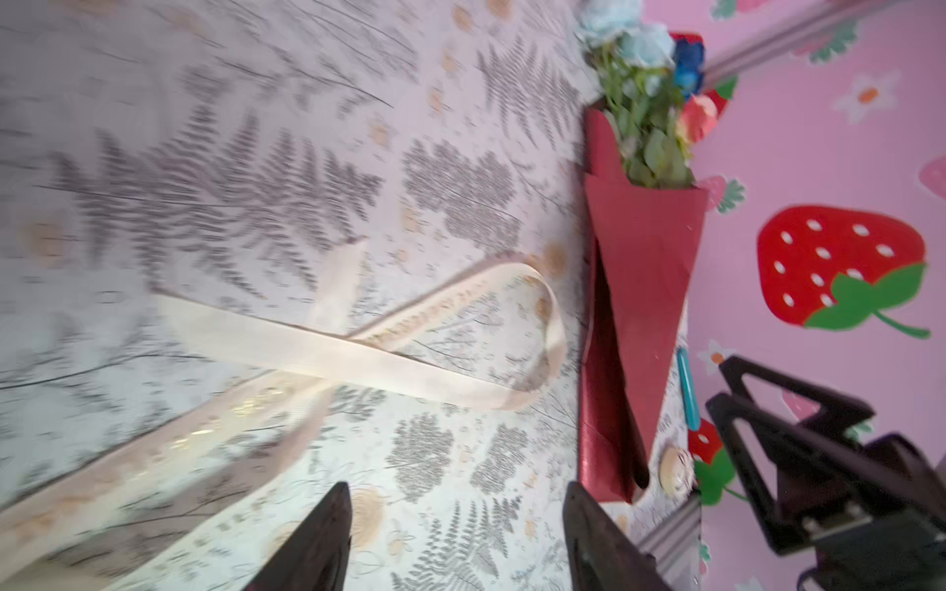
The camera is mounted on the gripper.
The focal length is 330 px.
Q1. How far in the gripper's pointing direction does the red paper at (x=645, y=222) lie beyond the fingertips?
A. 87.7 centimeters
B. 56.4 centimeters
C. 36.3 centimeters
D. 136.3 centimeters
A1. C.

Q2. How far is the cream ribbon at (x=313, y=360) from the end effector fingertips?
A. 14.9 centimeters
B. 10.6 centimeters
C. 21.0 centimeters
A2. A.

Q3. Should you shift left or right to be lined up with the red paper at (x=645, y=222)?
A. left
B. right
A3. B.

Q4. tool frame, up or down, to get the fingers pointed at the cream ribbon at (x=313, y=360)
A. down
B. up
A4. A.

